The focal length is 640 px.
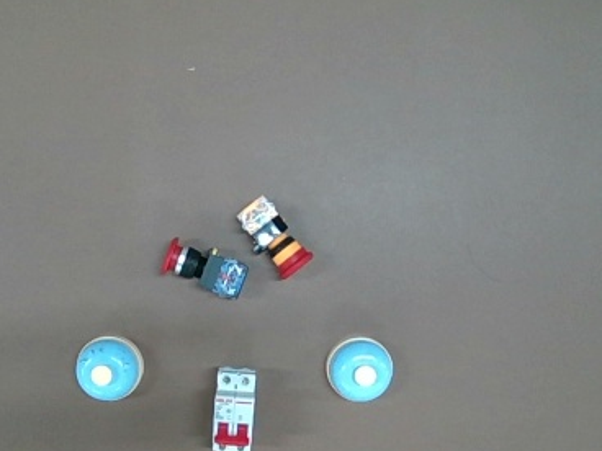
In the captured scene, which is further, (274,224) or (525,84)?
(525,84)

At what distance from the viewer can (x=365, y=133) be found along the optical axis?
62.9 centimetres

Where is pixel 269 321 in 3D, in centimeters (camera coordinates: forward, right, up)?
(61.8, -3.2, -9.5)

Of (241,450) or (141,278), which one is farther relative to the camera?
(141,278)

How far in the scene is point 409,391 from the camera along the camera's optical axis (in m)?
0.625

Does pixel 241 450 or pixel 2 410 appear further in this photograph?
pixel 2 410

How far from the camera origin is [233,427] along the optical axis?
547 millimetres

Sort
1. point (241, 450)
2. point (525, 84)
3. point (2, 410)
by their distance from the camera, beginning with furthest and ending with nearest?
point (525, 84)
point (2, 410)
point (241, 450)

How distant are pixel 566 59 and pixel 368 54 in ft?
0.625

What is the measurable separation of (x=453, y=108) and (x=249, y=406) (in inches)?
13.53

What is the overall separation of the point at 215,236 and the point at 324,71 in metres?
0.190

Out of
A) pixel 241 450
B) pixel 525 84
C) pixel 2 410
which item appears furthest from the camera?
pixel 525 84

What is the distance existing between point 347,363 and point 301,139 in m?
0.219

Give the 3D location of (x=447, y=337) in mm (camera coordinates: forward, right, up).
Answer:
(629, 143, -112)

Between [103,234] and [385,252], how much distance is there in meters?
0.275

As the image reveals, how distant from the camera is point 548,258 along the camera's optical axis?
2.093ft

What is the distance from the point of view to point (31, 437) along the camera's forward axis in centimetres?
59.5

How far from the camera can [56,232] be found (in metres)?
0.604

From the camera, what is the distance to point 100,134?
0.611 meters

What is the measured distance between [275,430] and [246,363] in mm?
74

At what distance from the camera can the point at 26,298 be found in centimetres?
60.0

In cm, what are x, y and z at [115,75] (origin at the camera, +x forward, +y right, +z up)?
(61.4, -17.9, 14.3)

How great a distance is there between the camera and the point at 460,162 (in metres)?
0.635
